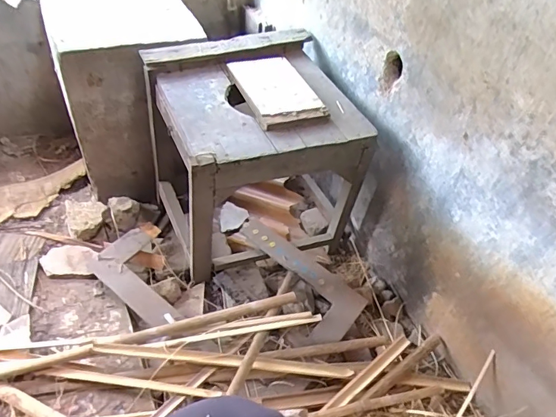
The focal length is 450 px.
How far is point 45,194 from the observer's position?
127.7 centimetres

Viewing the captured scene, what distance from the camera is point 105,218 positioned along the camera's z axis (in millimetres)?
1225

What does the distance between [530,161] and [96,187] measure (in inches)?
42.59

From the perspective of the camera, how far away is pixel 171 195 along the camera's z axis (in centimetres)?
122.5

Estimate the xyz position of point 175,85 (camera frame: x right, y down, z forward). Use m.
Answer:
(-0.237, -0.285, 1.040)

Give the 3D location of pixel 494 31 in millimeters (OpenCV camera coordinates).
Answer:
(356, -289, 735)

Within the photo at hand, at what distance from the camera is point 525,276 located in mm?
796

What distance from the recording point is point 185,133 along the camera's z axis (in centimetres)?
91.7

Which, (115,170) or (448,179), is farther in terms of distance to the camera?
(115,170)

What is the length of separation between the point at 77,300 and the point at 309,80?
0.772m

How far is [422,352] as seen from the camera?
1020mm

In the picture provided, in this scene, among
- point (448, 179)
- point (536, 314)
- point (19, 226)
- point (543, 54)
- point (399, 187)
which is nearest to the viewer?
point (543, 54)

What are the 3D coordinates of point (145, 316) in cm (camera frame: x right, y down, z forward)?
(-31.2, 25.5, 105.8)

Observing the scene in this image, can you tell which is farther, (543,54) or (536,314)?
(536,314)

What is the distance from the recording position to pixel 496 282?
86.2cm

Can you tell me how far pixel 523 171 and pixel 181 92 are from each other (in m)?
0.710

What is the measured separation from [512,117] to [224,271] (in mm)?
713

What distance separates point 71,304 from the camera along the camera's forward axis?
106.3cm

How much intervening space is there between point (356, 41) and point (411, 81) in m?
0.214

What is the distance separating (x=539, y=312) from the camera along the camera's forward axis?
793mm

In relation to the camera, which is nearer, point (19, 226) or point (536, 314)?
point (536, 314)

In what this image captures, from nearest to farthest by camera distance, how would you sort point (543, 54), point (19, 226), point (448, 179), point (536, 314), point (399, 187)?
point (543, 54) < point (536, 314) < point (448, 179) < point (399, 187) < point (19, 226)

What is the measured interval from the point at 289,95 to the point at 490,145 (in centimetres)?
43.7
